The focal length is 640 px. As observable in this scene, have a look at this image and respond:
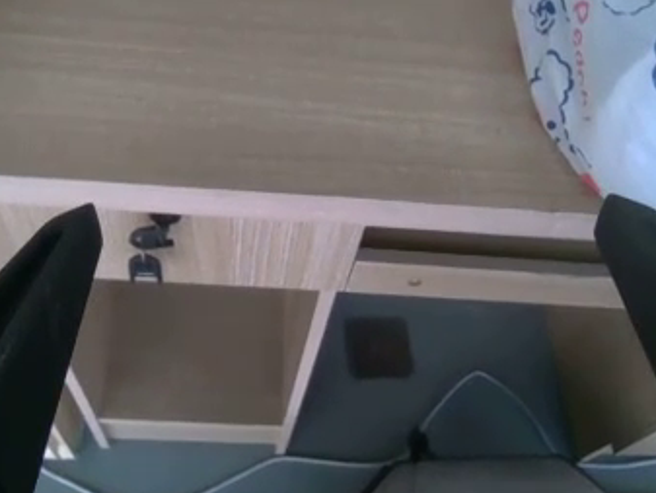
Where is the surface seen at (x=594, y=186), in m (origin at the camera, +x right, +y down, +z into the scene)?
(0.181, -0.040, 0.447)

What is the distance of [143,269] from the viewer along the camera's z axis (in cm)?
46.6

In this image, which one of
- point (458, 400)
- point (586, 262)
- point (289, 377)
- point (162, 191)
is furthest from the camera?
point (458, 400)

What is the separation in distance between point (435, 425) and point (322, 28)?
0.763 m

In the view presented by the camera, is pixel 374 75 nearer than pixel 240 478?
Yes

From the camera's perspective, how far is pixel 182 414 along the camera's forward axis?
0.905 meters

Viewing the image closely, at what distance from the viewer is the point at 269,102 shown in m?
0.458

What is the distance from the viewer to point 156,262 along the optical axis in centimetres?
46.1

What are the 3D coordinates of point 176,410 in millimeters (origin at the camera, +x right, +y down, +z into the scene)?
(-220, 238, 907)

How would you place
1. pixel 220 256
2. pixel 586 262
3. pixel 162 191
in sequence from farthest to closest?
pixel 586 262
pixel 220 256
pixel 162 191

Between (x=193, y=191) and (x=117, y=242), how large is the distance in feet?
0.287

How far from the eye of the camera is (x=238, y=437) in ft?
3.178

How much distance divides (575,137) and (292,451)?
744 millimetres

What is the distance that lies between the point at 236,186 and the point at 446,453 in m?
0.794

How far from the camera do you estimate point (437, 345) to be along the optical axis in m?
1.167

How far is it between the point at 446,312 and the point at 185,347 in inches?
19.86

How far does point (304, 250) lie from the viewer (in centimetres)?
48.8

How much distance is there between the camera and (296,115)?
1.490ft

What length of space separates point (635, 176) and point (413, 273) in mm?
184

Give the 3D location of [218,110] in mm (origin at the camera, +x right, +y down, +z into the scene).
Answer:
(-77, -95, 446)

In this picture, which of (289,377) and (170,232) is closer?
(170,232)

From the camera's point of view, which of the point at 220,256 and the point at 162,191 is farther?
the point at 220,256

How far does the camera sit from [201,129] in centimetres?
43.3
